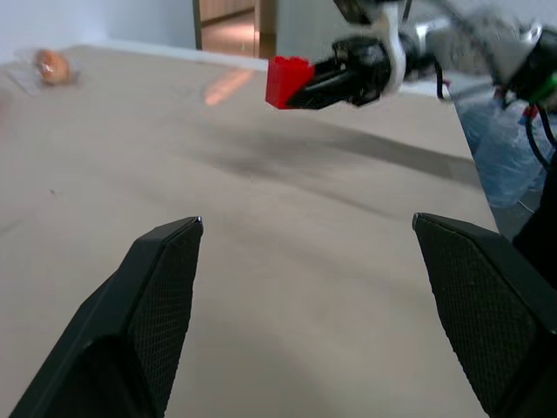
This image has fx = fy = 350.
Is the distance from the camera to the spot at pixel (486, 320) smaller than the distance from the camera to the spot at pixel (544, 107)? Answer yes or no.
Yes.

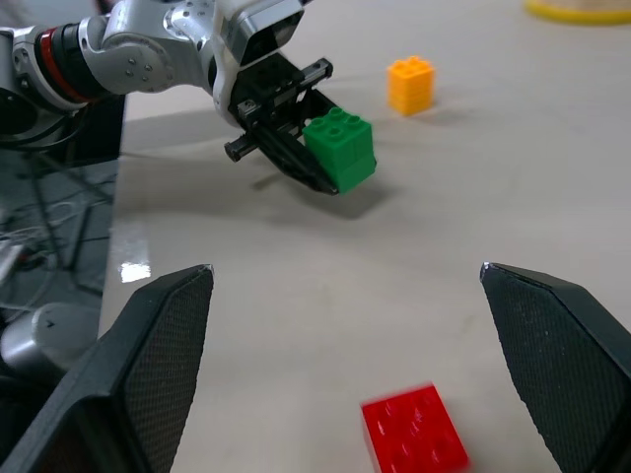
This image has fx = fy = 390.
Is the distance from the camera to the spot at pixel (395, 82) smaller than the distance from the camera to the spot at pixel (532, 280)? Answer yes or no.
No.

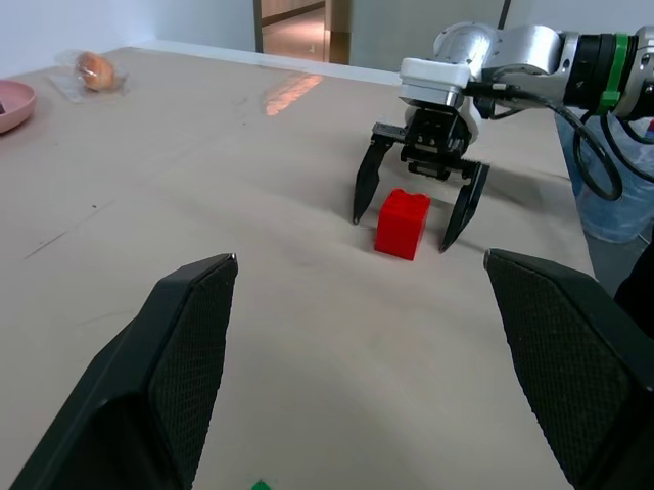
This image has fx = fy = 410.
Is the distance from the camera to the spot at pixel (99, 206) smaller than the distance from the camera to the spot at pixel (220, 149)? Answer yes or no.
Yes.

